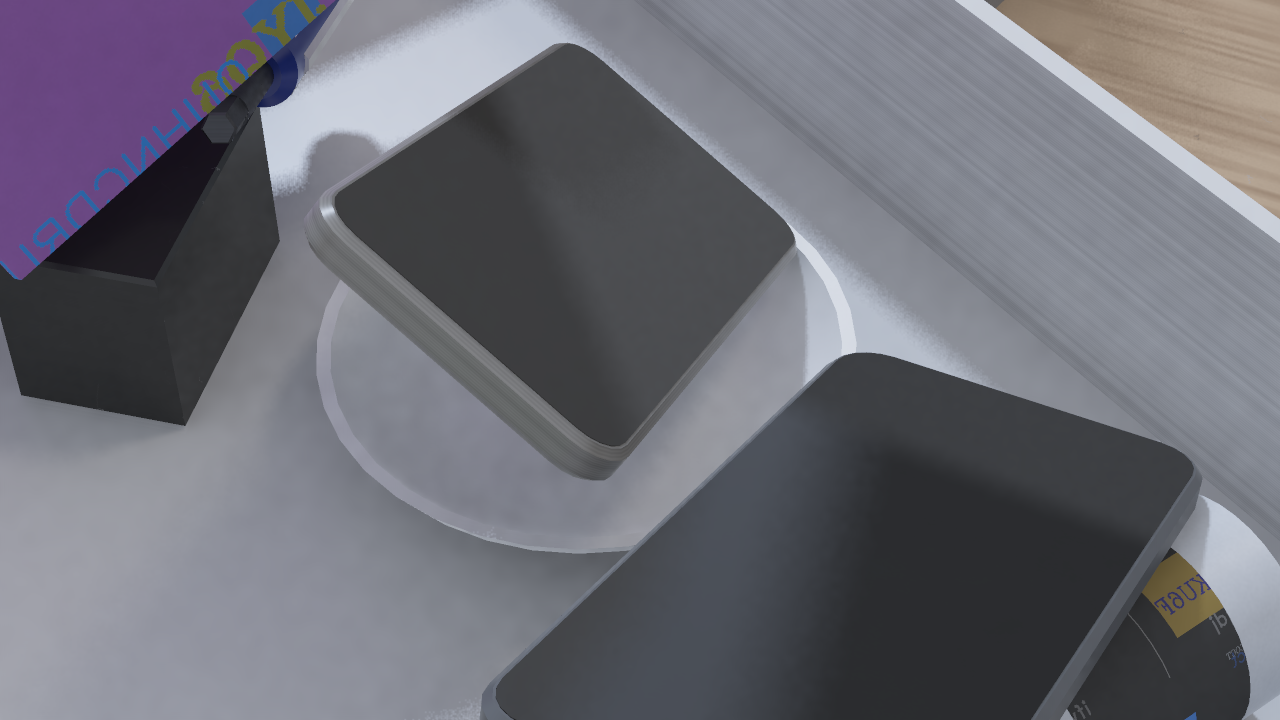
In this image, the depth of the phone located at (557, 254) is roughly 0.473 metres.
The distance between the lens and the block located at (148, 283) is 0.521 metres.
Between the spot at (325, 289) and the spot at (1259, 612), the one that comes first in depth is the spot at (1259, 612).
Weighing the spot at (14, 81) against the spot at (530, 659) for camera distance, the nearer is the spot at (530, 659).
